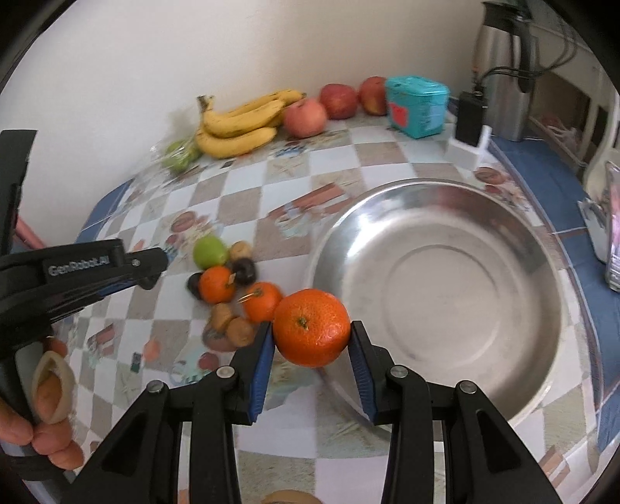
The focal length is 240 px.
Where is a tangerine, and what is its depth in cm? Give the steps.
Location: (263, 296)
Edge pixels: (250, 321), (268, 282)
Size in pixels = sqrt((268 - 250)^2 + (321 - 282)^2) = 43 px
Physical size: about 3.6 cm
Distance = focal length * physical size / size in pixels = 240 * 3.6 / 43 = 20.1 cm
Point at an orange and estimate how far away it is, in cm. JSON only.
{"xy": [310, 321], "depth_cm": 10.6}
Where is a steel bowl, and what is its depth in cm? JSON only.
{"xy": [448, 282], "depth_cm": 18.3}
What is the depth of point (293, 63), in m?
0.343
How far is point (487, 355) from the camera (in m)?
0.142
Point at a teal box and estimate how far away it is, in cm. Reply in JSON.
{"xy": [416, 100], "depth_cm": 24.0}
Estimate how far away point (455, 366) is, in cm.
14.7
